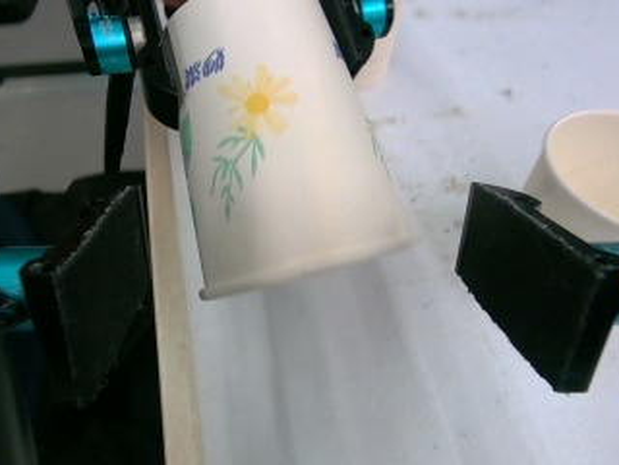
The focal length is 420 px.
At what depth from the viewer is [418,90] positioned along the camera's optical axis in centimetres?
33.4

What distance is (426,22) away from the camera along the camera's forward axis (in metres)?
0.397

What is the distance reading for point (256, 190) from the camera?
0.350ft

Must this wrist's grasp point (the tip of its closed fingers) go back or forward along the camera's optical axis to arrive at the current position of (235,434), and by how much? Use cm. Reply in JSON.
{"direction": "forward", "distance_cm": 6.6}

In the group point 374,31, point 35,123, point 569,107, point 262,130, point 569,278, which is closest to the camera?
point 569,278

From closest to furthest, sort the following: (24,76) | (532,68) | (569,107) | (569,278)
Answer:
1. (569,278)
2. (569,107)
3. (532,68)
4. (24,76)

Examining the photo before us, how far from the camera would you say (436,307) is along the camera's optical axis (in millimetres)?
224

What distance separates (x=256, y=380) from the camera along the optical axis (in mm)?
193

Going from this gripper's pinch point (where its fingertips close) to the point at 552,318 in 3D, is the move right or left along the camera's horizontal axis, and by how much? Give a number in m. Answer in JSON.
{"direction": "right", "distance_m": 0.044}

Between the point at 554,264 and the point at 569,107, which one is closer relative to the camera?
the point at 554,264

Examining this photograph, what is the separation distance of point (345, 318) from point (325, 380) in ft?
0.109

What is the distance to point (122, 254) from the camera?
8.7 cm

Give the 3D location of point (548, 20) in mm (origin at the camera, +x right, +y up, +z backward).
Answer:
(221, 198, -412)

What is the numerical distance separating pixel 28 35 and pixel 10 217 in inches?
52.08

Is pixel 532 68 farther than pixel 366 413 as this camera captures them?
Yes

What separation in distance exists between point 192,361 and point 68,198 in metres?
0.258

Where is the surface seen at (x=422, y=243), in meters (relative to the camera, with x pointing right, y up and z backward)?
(0.064, -0.006, -0.247)

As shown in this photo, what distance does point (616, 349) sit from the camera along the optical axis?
0.219 meters

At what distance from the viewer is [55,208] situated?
0.361 metres

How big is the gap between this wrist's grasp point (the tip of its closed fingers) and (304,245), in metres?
0.011

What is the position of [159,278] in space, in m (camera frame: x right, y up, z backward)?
(-0.081, -0.025, -0.220)

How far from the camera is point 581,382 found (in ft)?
0.248

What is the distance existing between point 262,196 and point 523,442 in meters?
0.166

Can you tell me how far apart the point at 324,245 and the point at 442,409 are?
0.431ft

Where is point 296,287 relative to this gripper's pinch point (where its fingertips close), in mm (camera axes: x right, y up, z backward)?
(-5, -23, -111)

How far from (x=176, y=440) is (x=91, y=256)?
0.438ft
